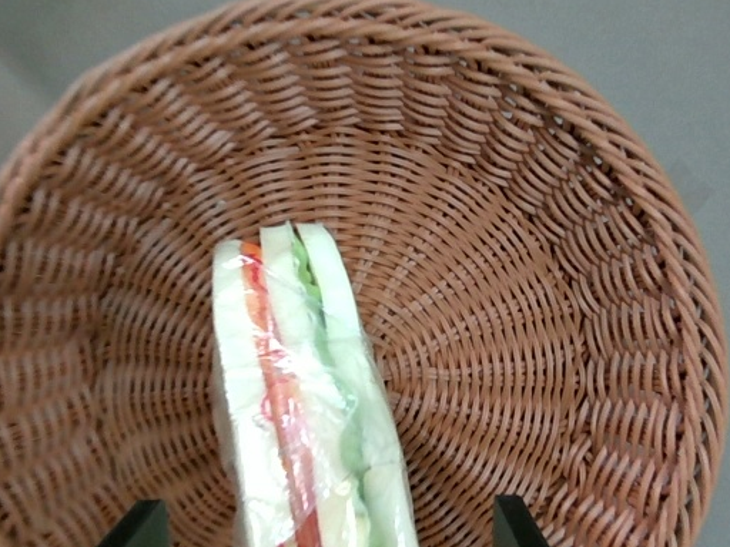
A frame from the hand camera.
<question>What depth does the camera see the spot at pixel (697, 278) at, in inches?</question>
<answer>8.0</answer>
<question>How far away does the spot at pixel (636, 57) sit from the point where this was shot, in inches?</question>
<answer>10.4</answer>
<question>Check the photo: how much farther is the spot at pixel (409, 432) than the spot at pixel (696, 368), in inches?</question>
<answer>1.6</answer>
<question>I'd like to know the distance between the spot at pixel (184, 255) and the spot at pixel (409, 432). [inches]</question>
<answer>5.0</answer>
